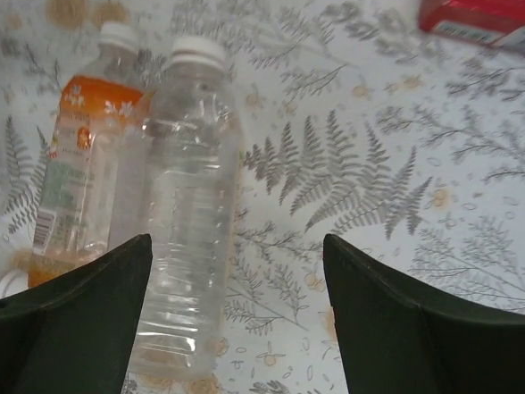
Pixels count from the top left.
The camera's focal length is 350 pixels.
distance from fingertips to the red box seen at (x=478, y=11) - 23.6 cm
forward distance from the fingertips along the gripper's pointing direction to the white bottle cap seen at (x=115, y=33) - 18.0 cm
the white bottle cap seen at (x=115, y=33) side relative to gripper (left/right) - Left
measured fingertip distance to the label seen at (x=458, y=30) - 25.1 cm
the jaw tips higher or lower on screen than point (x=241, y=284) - Higher
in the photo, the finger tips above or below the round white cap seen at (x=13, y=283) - Above
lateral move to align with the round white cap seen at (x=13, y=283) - Left 17.6 cm
